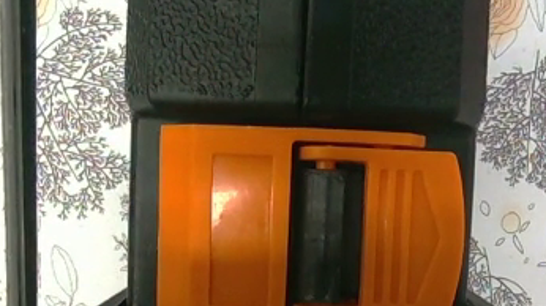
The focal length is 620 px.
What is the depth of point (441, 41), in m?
0.107
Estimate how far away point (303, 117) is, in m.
0.107
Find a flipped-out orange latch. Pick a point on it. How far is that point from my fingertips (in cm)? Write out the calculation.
Where the fingertips would meet: pixel (294, 295), depth ~ 14.9 cm
Flipped-out orange latch: pixel (231, 191), depth ~ 10.6 cm
Ahead = object depth - fingertip depth = 10.6 - 14.9 = -4.3 cm
Right of the fingertips ~ -1.1 cm
Down from the fingertips ~ -2.3 cm
Straight-line distance = sqrt(ahead**2 + right**2 + down**2) = sqrt((-4.3)**2 + (-1.1)**2 + (-2.3)**2) = 5.0 cm
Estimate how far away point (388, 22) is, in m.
0.106
